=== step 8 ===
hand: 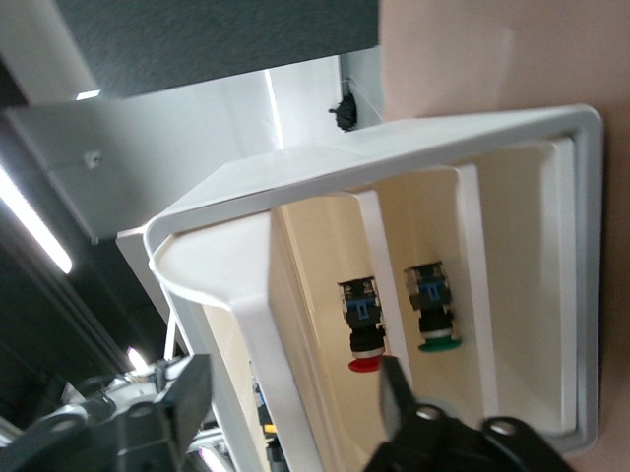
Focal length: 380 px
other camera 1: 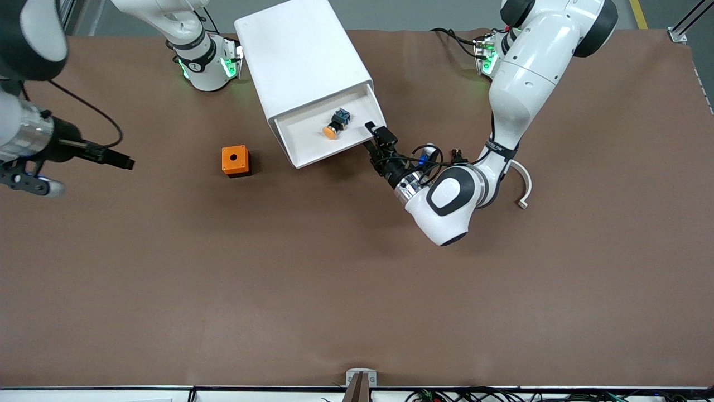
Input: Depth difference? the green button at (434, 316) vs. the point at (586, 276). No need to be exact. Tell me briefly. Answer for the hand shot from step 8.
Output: Estimated 75 mm.
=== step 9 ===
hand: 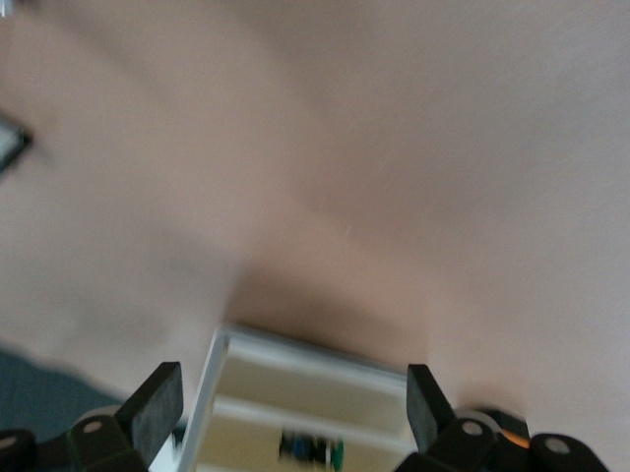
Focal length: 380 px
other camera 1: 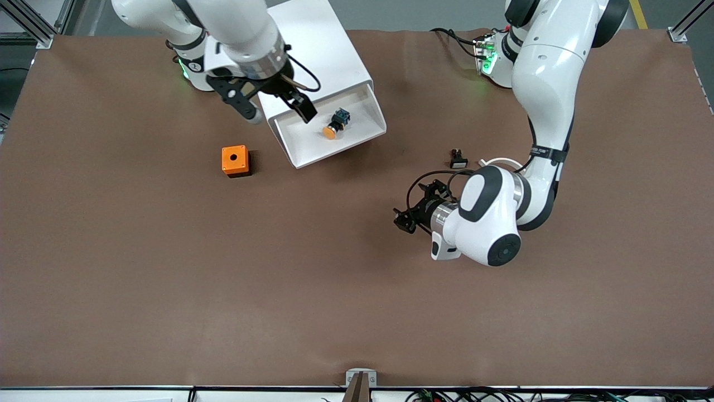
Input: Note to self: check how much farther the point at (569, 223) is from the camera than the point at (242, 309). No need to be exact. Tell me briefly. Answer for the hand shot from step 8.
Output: 108 mm.
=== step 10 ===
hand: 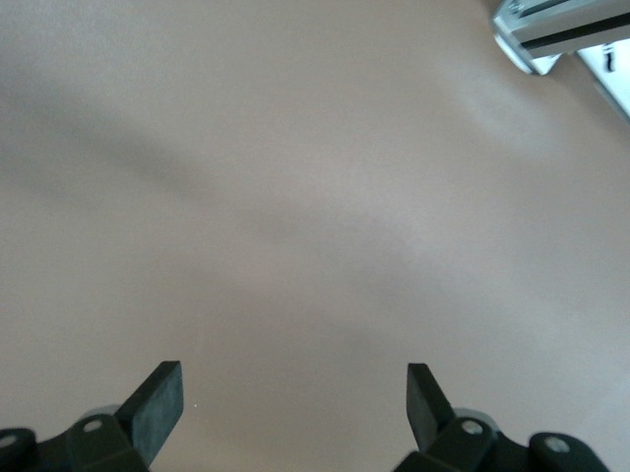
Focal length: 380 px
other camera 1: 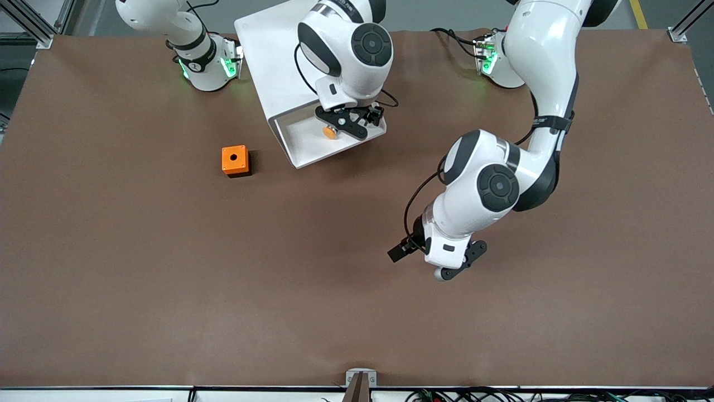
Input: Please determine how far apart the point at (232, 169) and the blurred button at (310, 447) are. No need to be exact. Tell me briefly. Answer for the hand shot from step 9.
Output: Best guess: 366 mm.
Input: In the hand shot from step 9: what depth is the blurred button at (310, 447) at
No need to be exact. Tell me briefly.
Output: 468 mm, roughly.
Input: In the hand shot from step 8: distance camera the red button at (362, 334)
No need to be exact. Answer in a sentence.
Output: The red button at (362, 334) sits about 326 mm away.
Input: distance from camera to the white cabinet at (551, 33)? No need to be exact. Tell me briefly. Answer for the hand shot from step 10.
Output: Looks like 317 mm.
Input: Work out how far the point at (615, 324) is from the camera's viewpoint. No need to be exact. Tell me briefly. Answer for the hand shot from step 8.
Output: 272 mm, roughly.
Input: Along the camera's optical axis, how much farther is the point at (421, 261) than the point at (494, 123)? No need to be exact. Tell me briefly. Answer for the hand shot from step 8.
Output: About 96 mm further away.
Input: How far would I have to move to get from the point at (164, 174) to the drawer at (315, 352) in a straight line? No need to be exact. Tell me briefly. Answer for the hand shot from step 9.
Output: ~289 mm
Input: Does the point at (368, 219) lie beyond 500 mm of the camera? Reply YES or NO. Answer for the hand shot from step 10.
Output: NO.
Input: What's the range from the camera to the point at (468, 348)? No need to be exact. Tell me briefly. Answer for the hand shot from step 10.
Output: About 457 mm from the camera.
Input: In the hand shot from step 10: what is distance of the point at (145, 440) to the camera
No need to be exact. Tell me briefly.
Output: Somewhere near 119 mm.
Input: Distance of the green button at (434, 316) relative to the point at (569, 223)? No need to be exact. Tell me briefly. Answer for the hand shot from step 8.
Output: 134 mm
